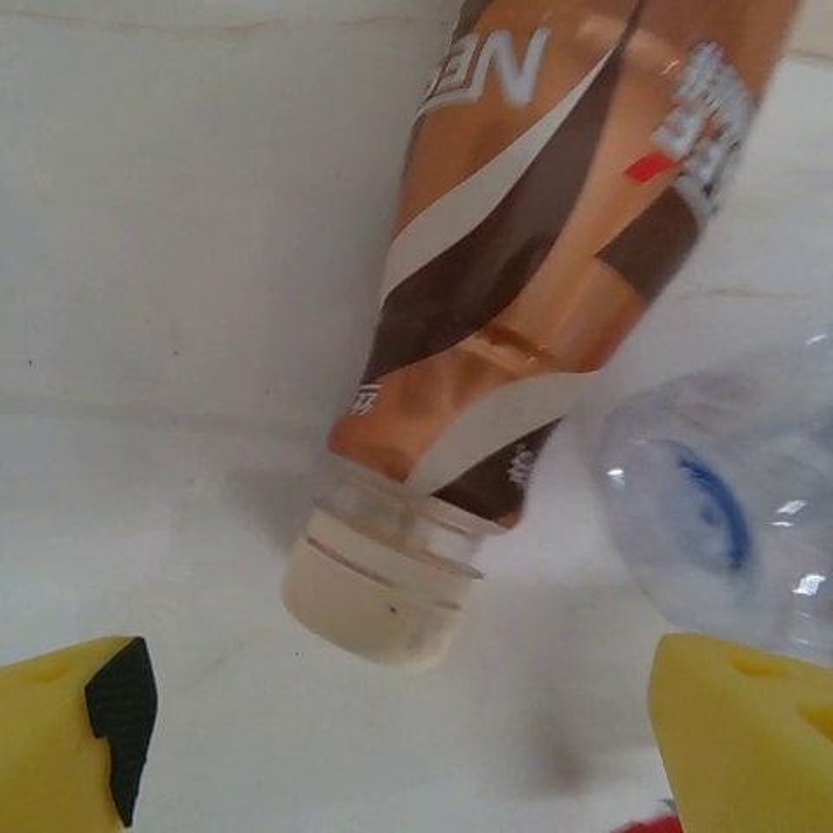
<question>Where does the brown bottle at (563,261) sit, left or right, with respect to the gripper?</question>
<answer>right</answer>
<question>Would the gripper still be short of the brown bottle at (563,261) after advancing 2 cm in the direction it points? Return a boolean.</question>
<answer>true</answer>
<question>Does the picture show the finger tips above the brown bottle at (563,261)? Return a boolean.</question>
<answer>false</answer>
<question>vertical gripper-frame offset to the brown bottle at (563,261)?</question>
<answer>up by 4.8 cm</answer>
